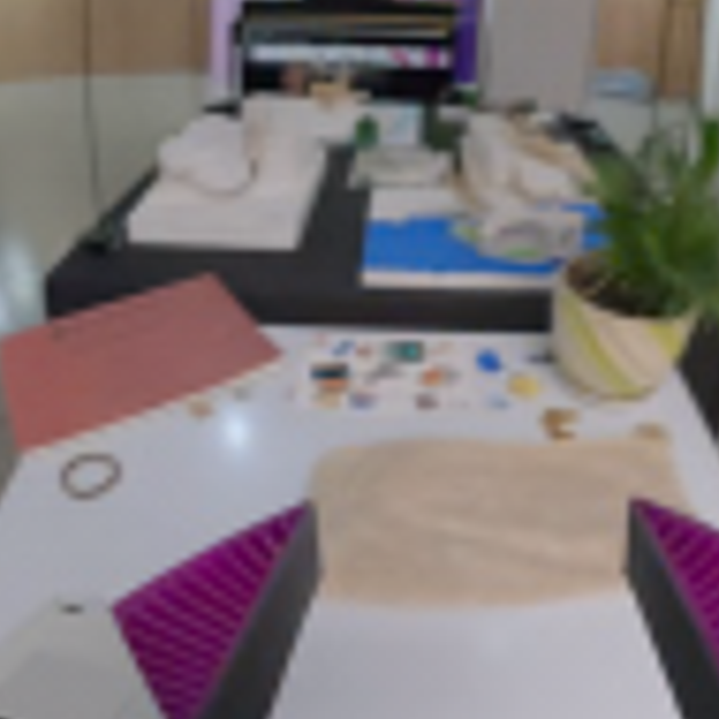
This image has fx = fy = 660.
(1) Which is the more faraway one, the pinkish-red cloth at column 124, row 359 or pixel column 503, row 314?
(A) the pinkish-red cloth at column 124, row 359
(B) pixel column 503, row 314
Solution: B
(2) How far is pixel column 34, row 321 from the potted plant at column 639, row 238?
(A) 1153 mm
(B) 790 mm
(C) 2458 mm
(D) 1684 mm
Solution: C
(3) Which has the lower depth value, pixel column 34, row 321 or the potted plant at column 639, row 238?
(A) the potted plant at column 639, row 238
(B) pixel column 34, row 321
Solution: A
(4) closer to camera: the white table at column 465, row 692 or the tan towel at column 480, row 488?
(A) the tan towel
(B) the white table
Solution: B
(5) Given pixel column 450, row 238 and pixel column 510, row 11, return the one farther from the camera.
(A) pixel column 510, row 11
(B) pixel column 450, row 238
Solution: A
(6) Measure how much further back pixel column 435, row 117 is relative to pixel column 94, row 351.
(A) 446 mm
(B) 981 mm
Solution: B
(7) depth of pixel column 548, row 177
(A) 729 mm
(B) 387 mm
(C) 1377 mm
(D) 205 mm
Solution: C
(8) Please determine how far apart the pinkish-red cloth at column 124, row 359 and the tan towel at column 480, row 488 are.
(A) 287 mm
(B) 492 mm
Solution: B
